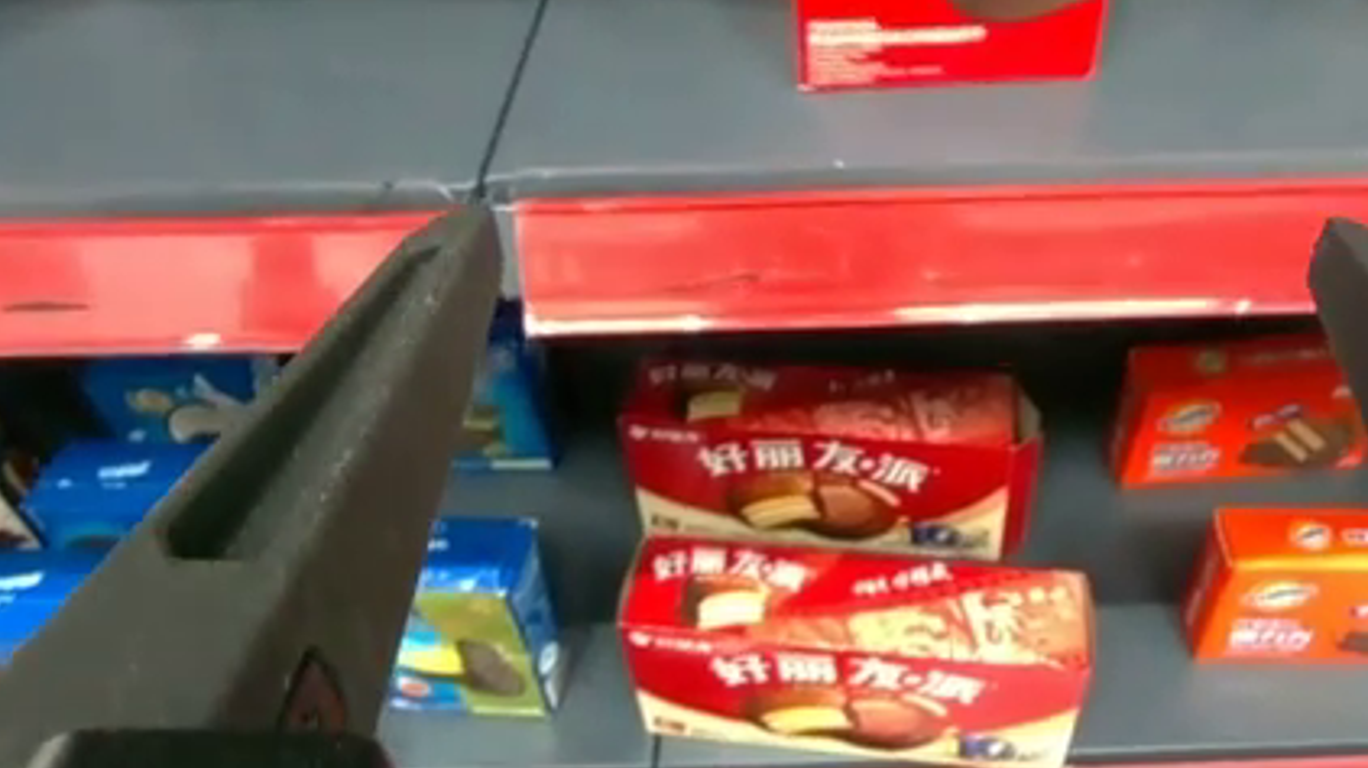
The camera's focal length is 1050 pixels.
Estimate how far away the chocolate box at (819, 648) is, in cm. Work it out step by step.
True size ≈ 22.7 cm
Opposite edges: (622, 629), (1086, 676)
Size in pixels = sqrt((1086 - 622)^2 + (676 - 629)^2) = 466 px
Distance from the camera = focal length * true size / size in pixels = 1050 * 22.7 / 466 = 51.1 cm
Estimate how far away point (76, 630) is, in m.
0.069
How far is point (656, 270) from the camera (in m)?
0.312
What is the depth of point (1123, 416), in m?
0.676
